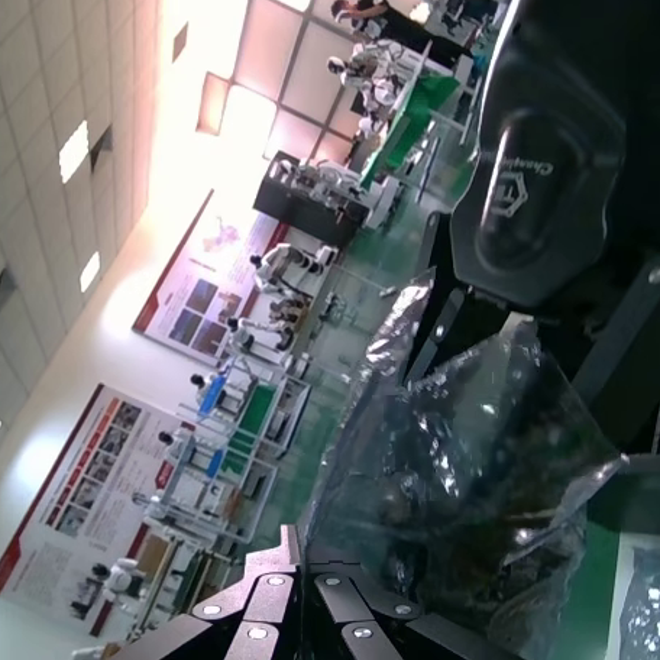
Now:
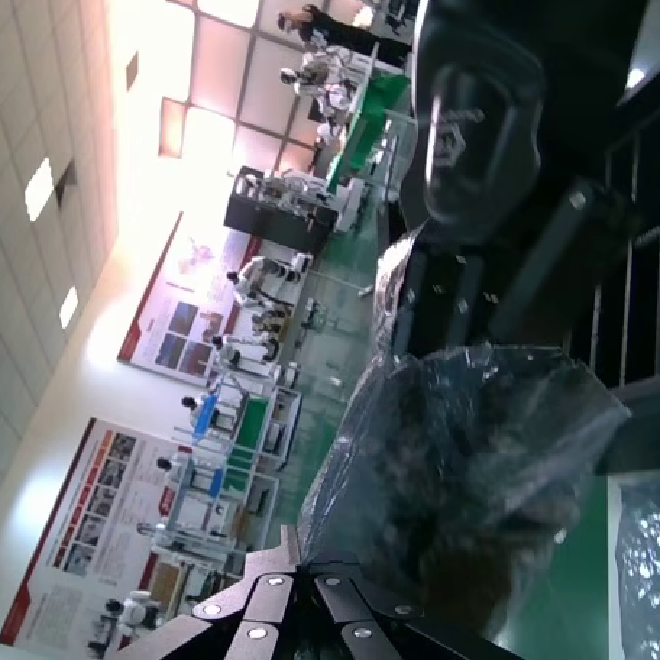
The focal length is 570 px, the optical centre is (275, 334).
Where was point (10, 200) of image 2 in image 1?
[45, 159]
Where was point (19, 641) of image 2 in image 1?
[5, 592]
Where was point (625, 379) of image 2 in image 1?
[659, 447]
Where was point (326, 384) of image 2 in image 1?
[336, 379]
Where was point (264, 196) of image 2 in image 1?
[296, 183]
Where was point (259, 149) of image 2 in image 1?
[298, 136]
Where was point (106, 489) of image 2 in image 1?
[106, 456]
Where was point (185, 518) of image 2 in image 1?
[180, 494]
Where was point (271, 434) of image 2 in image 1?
[275, 422]
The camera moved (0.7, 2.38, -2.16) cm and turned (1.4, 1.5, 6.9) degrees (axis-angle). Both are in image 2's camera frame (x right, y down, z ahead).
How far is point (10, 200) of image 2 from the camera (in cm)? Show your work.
Same point in image 1: (45, 159)
Lens distortion: small
Corrected for the turn = (45, 159) rotated by (-1.4, -1.5, -6.9) degrees = (10, 202)
Parallax in y = 202 - 200 = 2 px, too small to triangulate
Estimated depth: about 581.0 cm
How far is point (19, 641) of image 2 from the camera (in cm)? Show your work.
Same point in image 1: (5, 592)
Lens distortion: small
Corrected for the turn = (5, 592) rotated by (-1.4, -1.5, -6.9) degrees = (18, 645)
Parallax in y = 645 - 641 = 4 px, too small to triangulate
Estimated depth: about 696.6 cm
